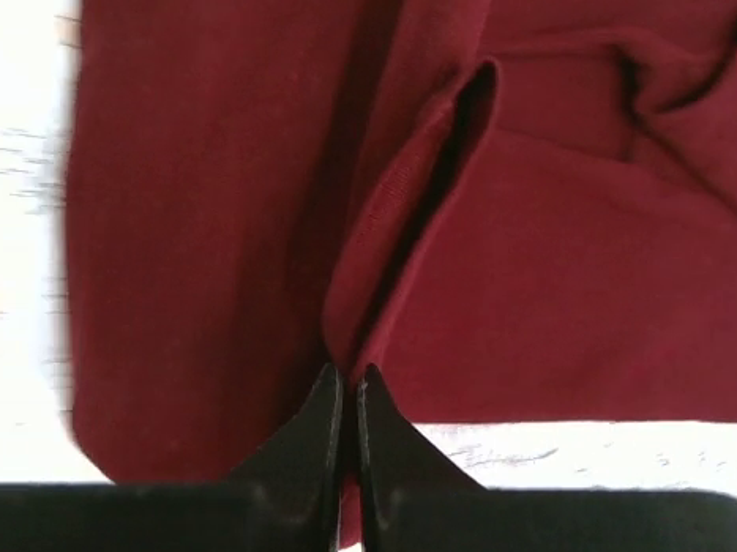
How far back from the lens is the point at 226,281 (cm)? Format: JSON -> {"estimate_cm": 19.6}
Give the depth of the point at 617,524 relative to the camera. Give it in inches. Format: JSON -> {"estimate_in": 1.3}
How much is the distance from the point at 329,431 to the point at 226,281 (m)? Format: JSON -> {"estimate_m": 0.106}
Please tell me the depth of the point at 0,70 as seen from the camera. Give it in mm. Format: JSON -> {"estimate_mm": 186}
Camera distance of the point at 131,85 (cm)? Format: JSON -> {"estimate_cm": 18.8}
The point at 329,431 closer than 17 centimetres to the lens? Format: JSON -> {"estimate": true}
